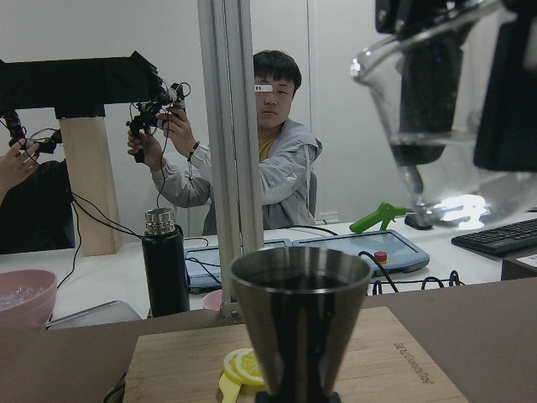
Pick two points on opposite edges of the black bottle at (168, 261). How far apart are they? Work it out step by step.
Real span ≈ 6.8 cm
Edge pixels: (145, 264), (184, 259)
Span in the image = √((184 - 145)² + (264 - 259)²) = 39 px
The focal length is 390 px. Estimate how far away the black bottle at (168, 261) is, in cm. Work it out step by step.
Depth = focal length × real span / span in the image = 390 × 6.8 / 39 = 68.0 cm
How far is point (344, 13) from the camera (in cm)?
234.5
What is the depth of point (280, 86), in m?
1.283
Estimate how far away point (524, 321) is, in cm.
50.4
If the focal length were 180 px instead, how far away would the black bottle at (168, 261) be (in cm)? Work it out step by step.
Depth = focal length × real span / span in the image = 180 × 6.8 / 39 = 31.4 cm
